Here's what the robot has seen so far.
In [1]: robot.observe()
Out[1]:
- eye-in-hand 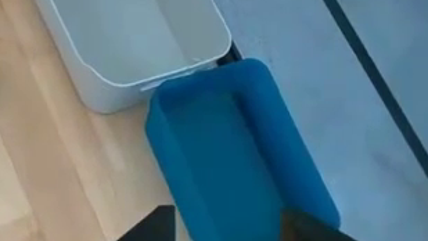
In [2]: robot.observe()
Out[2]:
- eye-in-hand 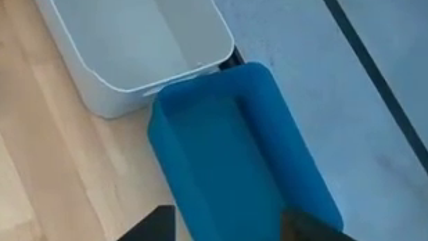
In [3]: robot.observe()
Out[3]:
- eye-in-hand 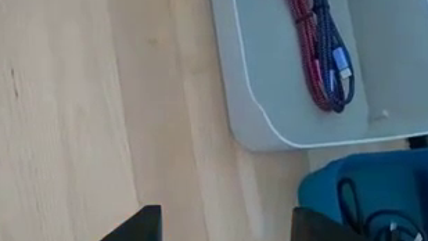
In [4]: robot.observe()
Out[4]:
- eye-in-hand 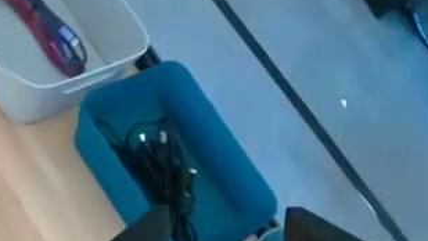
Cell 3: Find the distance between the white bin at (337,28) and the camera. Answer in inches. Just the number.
15.5

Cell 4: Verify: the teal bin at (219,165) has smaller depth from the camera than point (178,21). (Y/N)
Y

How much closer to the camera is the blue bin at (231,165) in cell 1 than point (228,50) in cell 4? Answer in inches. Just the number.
56.0

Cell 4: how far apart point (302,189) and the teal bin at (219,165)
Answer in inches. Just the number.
51.9

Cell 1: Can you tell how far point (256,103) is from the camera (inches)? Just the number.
18.5

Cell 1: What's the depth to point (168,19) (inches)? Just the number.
19.3

